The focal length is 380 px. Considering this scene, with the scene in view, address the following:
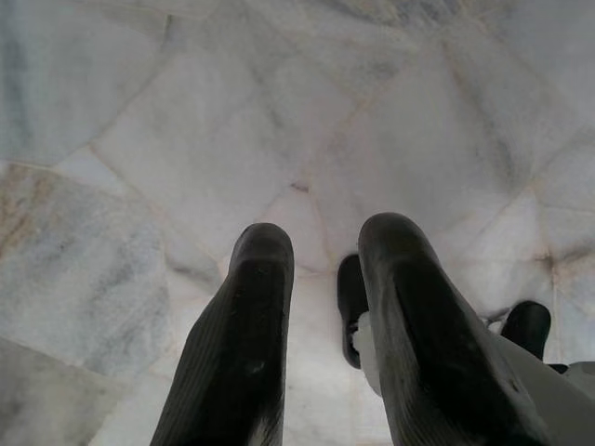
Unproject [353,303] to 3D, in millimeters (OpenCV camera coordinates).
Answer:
(92, 141, 649)

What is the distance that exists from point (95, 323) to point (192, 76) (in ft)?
1.634

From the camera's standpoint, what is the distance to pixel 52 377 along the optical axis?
0.722 m

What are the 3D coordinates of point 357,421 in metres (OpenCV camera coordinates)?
(0.104, 0.361, 0.681)

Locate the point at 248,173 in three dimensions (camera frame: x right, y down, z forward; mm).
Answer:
(-93, -87, 692)

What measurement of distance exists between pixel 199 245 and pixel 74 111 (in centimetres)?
34.4

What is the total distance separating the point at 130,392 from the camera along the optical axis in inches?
27.96

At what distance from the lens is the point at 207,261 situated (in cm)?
69.8

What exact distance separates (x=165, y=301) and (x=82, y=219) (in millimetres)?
222

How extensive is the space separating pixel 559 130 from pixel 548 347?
0.388 metres

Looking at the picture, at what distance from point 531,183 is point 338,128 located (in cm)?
35.8

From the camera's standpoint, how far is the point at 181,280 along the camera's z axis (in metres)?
0.701

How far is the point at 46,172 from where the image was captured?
2.343 ft

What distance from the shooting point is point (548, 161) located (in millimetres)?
675

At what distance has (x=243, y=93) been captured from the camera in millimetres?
693

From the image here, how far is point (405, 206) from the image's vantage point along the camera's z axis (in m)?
0.681

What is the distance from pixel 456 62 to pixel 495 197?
0.829ft

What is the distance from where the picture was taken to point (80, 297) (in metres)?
0.715
